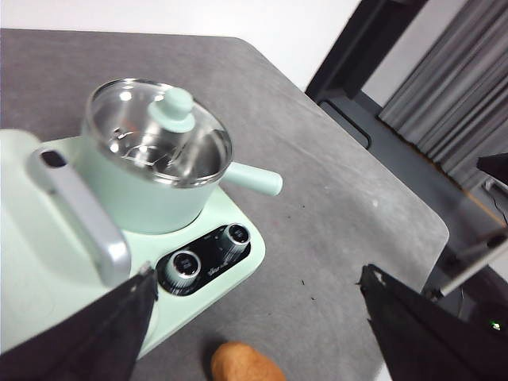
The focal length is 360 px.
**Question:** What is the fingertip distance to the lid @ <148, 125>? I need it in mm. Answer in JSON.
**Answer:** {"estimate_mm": 292}

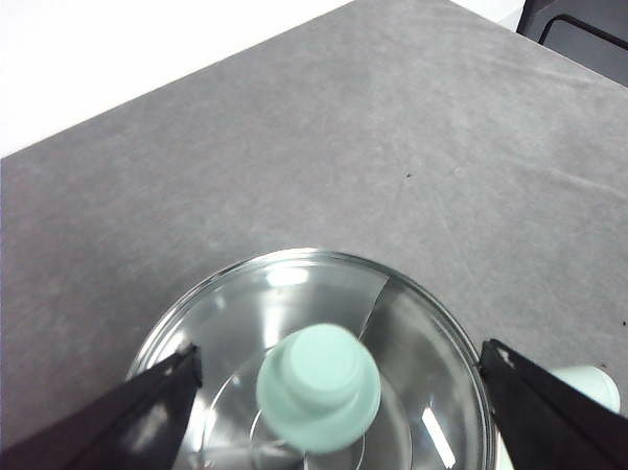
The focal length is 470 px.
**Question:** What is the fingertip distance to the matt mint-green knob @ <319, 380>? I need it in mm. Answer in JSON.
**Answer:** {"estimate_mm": 53}

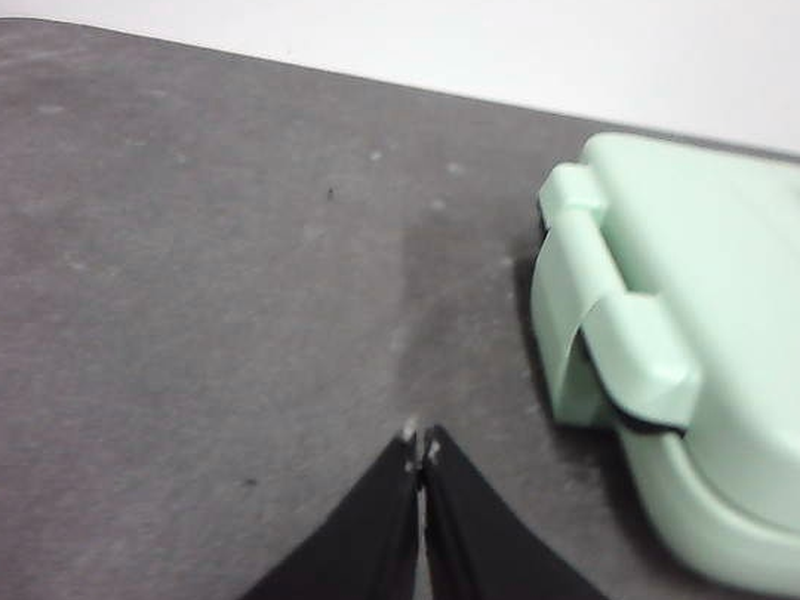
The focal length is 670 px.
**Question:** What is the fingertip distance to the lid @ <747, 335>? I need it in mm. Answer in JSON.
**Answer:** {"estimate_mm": 156}

